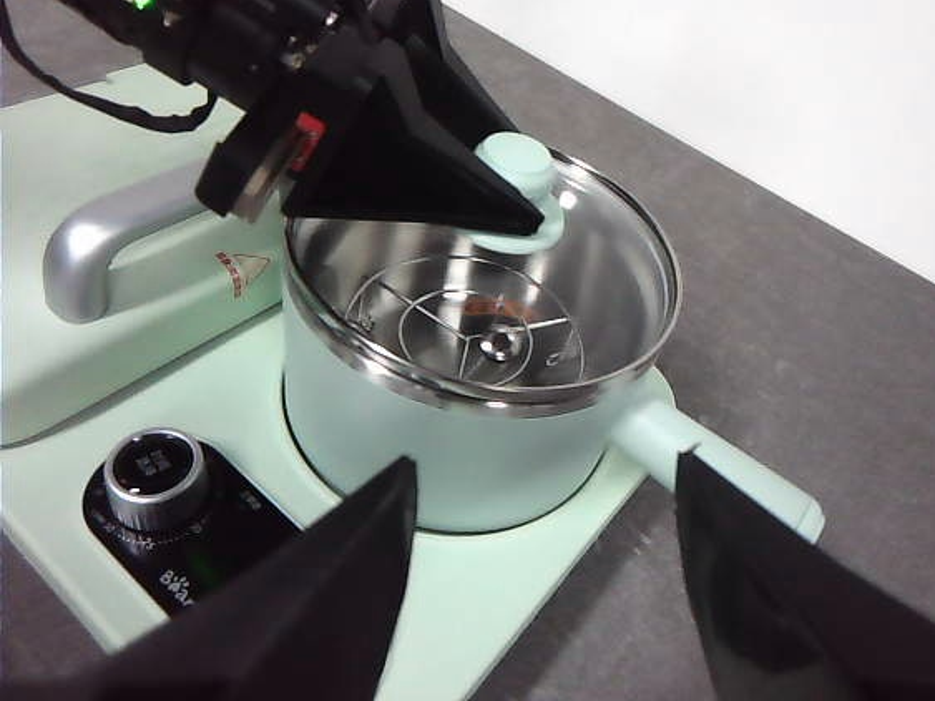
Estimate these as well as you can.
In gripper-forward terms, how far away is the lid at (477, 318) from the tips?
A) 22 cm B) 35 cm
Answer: A)
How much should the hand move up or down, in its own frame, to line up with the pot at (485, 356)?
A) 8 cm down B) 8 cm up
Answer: A)
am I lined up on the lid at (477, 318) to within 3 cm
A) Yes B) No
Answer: B)
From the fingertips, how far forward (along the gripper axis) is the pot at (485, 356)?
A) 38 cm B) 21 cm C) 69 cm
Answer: B)
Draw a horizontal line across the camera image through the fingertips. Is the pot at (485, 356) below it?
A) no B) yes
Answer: A)
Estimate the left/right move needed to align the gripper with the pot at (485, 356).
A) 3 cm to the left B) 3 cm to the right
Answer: A)
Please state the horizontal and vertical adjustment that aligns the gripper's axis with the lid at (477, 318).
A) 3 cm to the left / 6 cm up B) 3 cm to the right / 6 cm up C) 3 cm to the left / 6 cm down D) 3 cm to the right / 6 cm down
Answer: C)
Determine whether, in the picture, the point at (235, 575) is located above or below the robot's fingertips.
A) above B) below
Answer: B)
